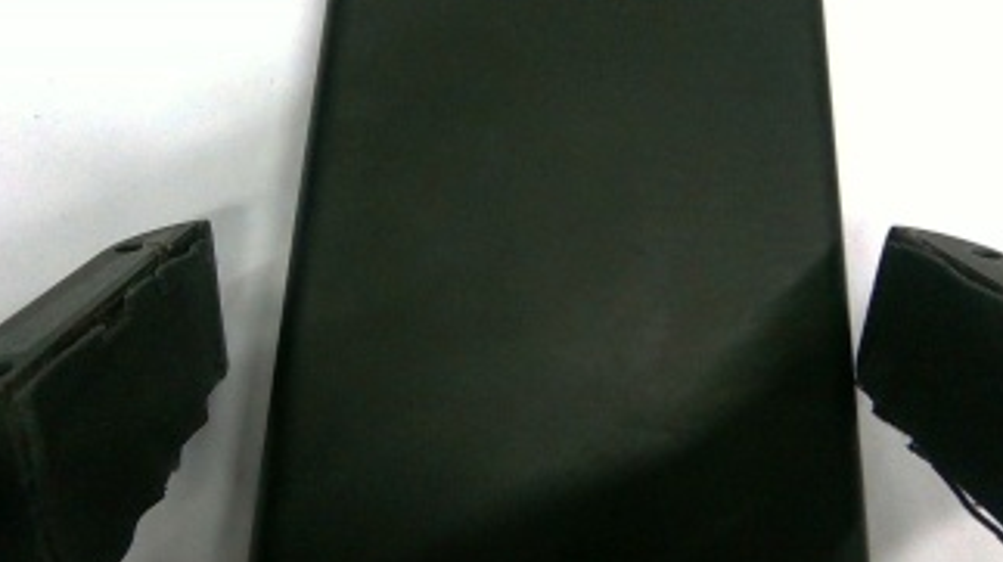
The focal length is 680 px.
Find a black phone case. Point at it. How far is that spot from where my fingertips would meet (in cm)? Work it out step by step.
Where the fingertips would meet: at (535, 272), depth ≈ 11.4 cm
Black phone case: at (563, 426), depth ≈ 8.7 cm
Forward = object depth - fingertip depth = 8.7 - 11.4 = -2.7 cm
Right of the fingertips ≈ 0.1 cm
Down from the fingertips ≈ 1.8 cm
Straight-line distance = √(forward² + right² + down²) = √((-2.7)² + 0.1² + 1.8²) = 3.2 cm
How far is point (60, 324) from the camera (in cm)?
6.4
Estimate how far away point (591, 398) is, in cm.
8.7
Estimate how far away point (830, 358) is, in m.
0.088
